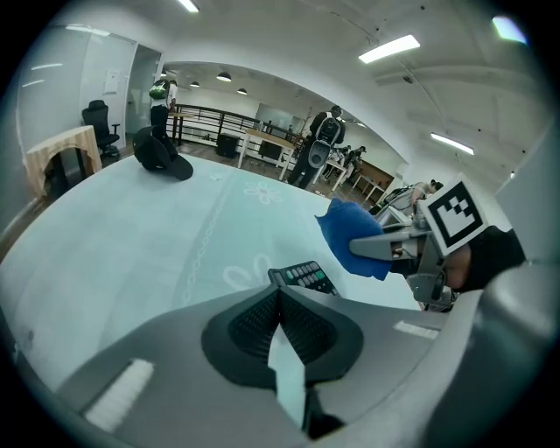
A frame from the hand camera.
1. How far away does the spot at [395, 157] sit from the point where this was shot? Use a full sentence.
From where the picture was taken, the spot at [395, 157] is about 375 centimeters away.
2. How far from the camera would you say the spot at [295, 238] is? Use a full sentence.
In this image, the depth of the spot at [295, 238] is roughly 34 centimeters.
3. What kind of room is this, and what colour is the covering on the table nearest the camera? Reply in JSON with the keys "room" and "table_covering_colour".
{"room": "large indoor workspace", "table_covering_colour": "pale blue-green"}
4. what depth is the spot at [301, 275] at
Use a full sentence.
In this image, the depth of the spot at [301, 275] is roughly 23 centimeters.
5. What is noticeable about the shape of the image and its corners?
It has a curved fisheye look, with dark corners.
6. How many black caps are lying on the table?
One cap
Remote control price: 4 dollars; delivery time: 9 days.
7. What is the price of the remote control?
4 dollars
